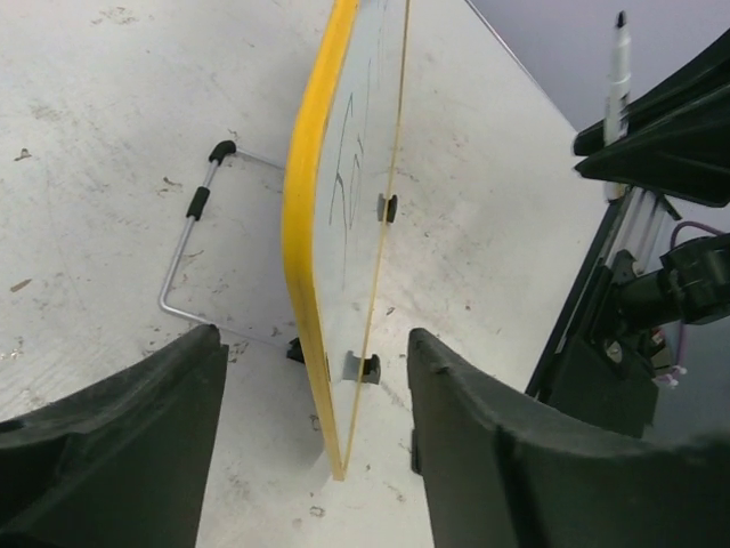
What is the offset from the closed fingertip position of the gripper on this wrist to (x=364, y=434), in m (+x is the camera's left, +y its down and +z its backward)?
(-0.015, 0.104, -0.229)

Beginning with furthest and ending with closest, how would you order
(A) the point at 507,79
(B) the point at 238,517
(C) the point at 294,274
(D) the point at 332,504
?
(A) the point at 507,79
(D) the point at 332,504
(B) the point at 238,517
(C) the point at 294,274

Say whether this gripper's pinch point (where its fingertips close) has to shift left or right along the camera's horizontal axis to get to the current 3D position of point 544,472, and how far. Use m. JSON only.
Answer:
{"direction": "right", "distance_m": 0.036}

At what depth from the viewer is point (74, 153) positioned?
329 millimetres

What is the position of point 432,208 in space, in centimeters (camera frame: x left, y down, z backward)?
(-6.9, -6.8, -51.8)

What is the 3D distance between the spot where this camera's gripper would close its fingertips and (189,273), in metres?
0.224

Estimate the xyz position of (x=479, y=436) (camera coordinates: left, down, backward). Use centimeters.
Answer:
(-1.8, 2.6, -7.8)

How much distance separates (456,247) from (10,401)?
401mm

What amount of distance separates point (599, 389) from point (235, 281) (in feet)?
1.376

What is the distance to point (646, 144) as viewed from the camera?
0.897 ft

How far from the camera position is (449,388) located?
9.9 centimetres

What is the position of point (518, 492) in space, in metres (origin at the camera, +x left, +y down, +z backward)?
(-0.019, 0.027, -0.062)

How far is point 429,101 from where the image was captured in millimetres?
589

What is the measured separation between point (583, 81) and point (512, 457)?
85.9 cm

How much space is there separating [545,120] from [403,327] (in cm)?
46.0

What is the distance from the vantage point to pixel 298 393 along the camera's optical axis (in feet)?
1.170

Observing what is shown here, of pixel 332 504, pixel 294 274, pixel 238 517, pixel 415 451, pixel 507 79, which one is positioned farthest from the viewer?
pixel 507 79

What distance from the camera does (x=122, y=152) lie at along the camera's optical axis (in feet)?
1.143

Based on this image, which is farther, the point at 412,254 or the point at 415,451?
the point at 412,254

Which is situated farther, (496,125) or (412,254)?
(496,125)

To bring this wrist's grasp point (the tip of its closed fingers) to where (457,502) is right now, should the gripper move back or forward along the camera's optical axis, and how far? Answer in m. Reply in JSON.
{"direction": "back", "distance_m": 0.056}

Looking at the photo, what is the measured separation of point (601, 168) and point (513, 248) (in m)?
0.285

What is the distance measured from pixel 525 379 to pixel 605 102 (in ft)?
1.709

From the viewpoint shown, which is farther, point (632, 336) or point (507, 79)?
point (507, 79)

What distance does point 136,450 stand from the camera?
0.084 metres

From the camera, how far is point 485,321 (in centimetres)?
49.9

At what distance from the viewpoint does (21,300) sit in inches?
10.96
